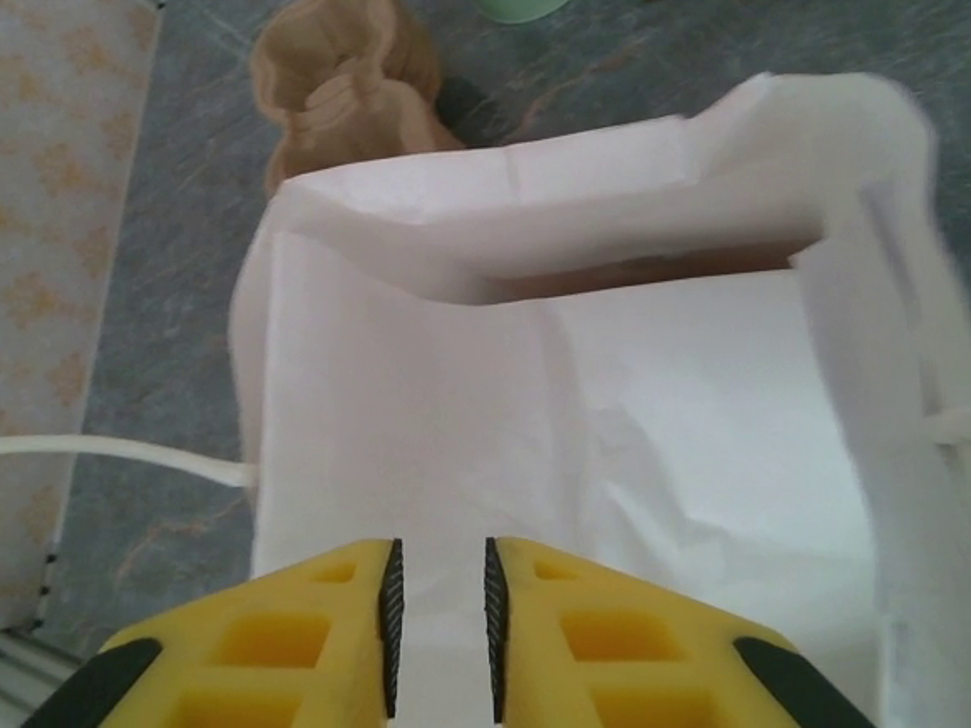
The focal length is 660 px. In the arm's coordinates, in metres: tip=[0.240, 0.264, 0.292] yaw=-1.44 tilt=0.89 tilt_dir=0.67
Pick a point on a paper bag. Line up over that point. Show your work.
Paper bag: pixel (693, 502)
Going straight down, the gripper lands at: (680, 530)
Error right in the picture: about 0.005 m
Error up in the picture: about 0.008 m
Picture right, in the arm's axes = (cos(yaw), sin(yaw)) = (cos(-1.44), sin(-1.44)) = (0.130, -0.991)
Picture up, in the arm's axes = (-sin(yaw), cos(yaw)) = (0.991, 0.130)
Move = error right * picture right + error up * picture up = 0.005 * (0.130, -0.991) + 0.008 * (0.991, 0.130) = (0.009, -0.004) m
Goal = tip + move = (0.240, 0.264) + (0.009, -0.004) = (0.249, 0.260) m
Distance to move = sqrt(0.009^2 + (-0.004)^2) = 0.010 m
Already lined up (within 0.02 m)? 0.010 < 0.02, so yes
